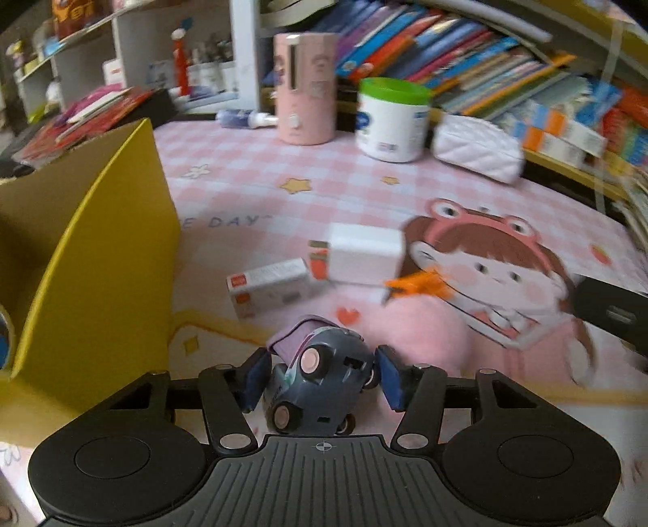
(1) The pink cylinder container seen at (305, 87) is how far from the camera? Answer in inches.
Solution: About 13.2in.
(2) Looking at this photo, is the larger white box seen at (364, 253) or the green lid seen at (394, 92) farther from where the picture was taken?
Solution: The green lid.
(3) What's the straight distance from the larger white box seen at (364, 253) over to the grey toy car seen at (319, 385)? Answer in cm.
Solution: About 11.0cm.
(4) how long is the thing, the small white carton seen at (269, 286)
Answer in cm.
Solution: About 5.6cm.
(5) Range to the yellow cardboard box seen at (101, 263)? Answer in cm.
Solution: About 11.7cm.
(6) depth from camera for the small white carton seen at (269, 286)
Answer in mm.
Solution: About 198mm.
